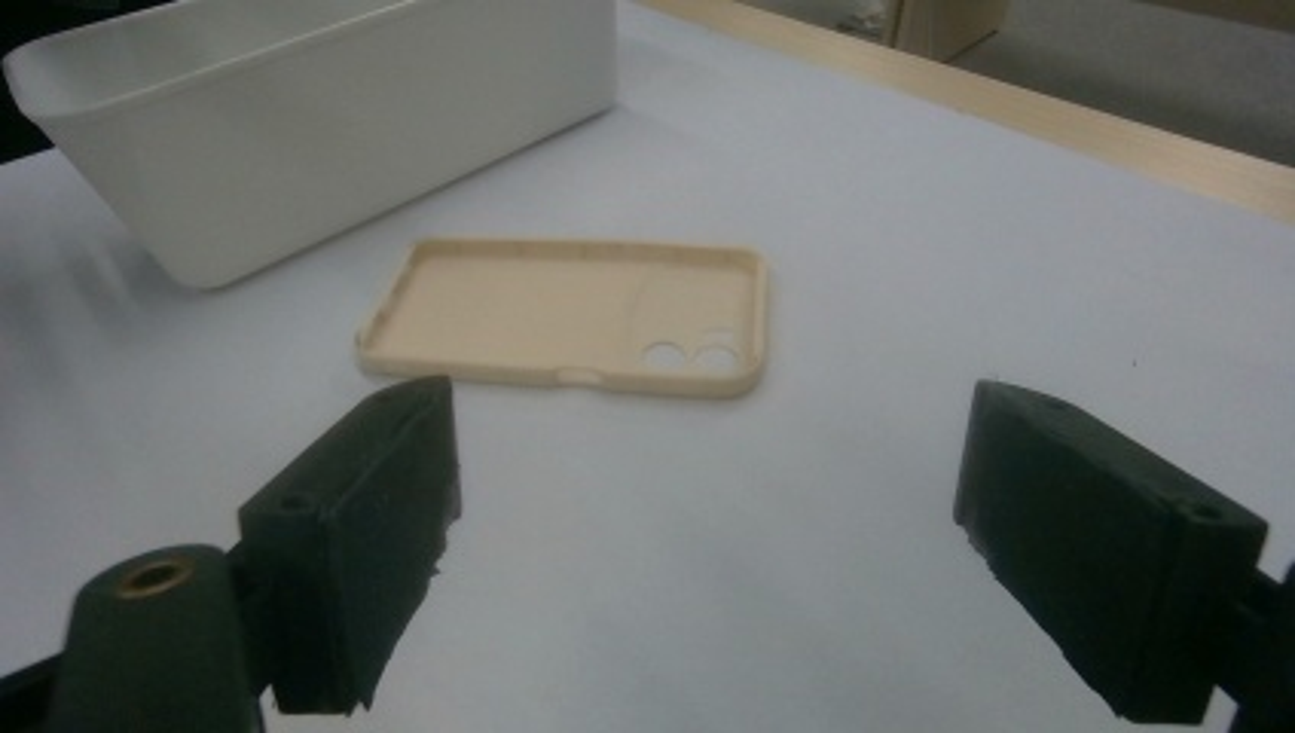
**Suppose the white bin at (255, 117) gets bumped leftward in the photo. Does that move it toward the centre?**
no

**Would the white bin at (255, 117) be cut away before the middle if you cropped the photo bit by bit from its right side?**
no

